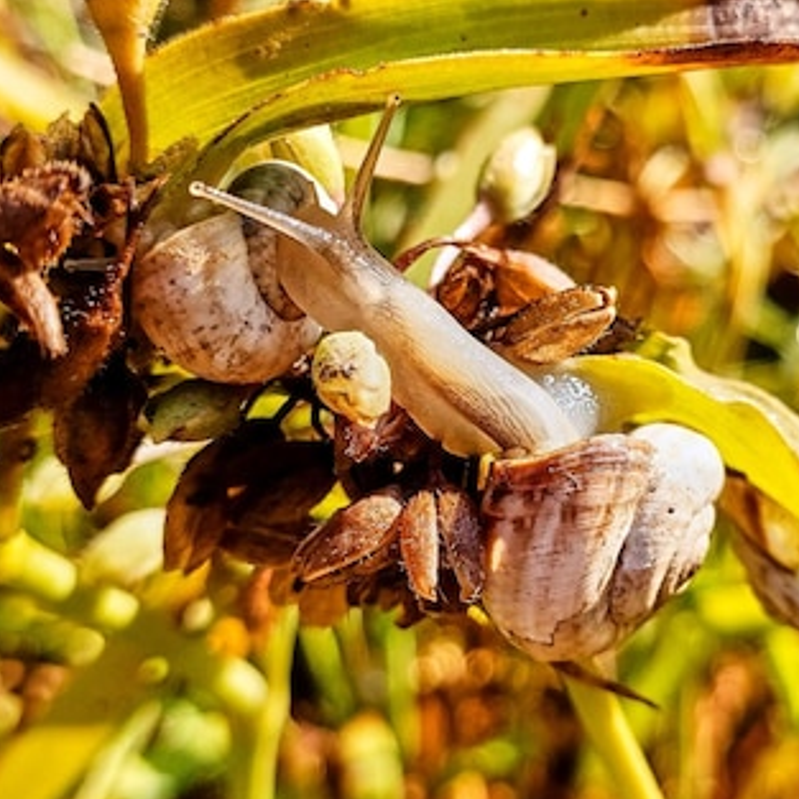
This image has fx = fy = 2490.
what is distance between the dried flower bud at pixel <126, 3> and the snail at pixel <527, 430>
Use millimetres.
Answer:
~28 mm
How far away from the viewer does the green leaf at pixel <532, 39> sit? Use millimetres.
Answer:
~124 mm
Now find how far the green leaf at pixel <532, 39> is from the snail shell at pixel <596, 537>. Use millimetres.
Answer:
~25 mm
